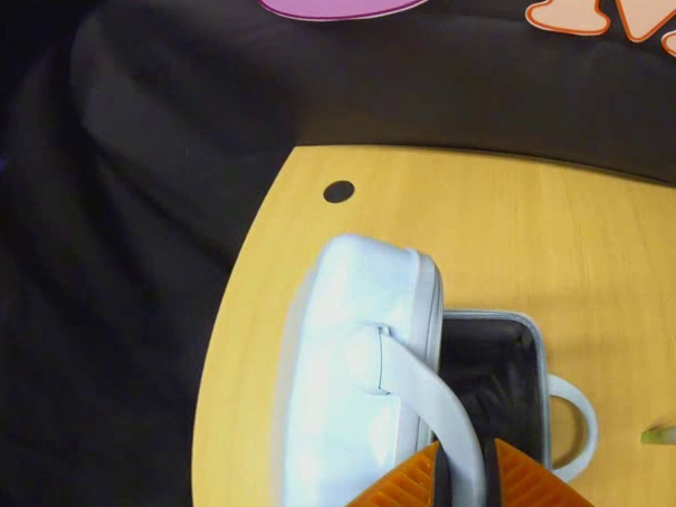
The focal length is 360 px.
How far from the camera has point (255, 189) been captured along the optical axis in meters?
0.86

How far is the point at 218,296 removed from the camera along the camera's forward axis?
41.06 inches

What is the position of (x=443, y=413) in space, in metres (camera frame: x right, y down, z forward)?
(0.033, 0.062, 0.106)

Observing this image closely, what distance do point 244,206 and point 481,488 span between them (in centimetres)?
90.8

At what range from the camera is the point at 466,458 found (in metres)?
0.10

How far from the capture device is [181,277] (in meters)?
0.92

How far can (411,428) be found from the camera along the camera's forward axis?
11.4cm

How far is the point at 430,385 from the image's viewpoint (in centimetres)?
11.0

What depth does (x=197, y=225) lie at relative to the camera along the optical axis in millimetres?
930

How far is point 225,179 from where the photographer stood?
0.83m

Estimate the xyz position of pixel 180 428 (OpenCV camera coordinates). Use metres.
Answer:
(-0.532, 0.537, 0.895)

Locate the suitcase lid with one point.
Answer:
(346, 382)

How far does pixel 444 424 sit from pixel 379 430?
25 millimetres

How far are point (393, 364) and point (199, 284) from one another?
961 millimetres
